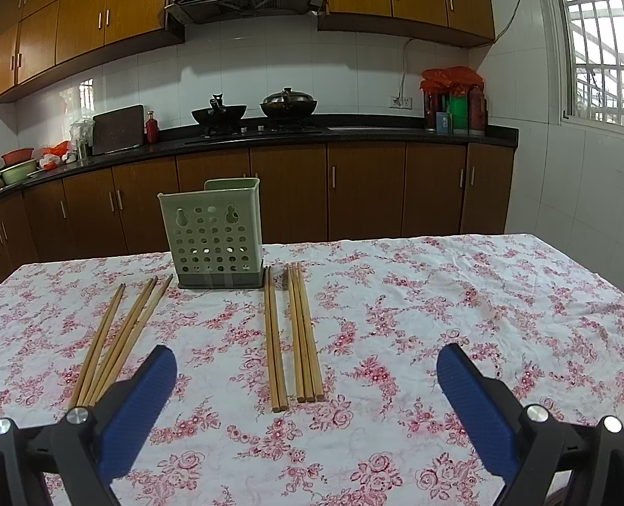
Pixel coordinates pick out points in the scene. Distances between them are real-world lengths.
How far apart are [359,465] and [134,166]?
1.654m

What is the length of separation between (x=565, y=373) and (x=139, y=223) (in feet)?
5.865

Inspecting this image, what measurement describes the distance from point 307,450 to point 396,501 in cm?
8.0

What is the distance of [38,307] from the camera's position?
365 millimetres

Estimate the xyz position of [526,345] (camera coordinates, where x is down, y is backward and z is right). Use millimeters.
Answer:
(105, -291, 247)

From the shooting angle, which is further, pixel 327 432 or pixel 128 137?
pixel 128 137

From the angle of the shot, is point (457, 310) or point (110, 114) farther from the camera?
point (110, 114)

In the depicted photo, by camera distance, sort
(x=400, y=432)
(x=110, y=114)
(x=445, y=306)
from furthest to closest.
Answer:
(x=110, y=114) → (x=445, y=306) → (x=400, y=432)

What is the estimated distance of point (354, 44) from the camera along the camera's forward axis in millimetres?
1769

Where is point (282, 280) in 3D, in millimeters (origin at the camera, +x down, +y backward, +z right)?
(39, -456, -43)

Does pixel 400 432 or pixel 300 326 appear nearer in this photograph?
pixel 400 432

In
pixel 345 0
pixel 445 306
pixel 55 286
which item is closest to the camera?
pixel 445 306

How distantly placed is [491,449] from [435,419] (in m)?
0.191

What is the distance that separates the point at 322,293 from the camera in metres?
0.425

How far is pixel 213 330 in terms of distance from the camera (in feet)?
1.140

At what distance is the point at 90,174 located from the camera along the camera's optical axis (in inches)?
54.24

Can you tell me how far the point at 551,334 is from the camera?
0.987 feet

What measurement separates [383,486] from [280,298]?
0.905ft

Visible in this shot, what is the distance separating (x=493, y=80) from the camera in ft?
5.325

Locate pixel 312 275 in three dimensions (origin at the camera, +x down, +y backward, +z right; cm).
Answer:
(3.4, -47.0, 0.1)

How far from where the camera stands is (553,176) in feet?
4.211

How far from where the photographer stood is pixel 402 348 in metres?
0.313

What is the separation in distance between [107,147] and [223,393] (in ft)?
7.169
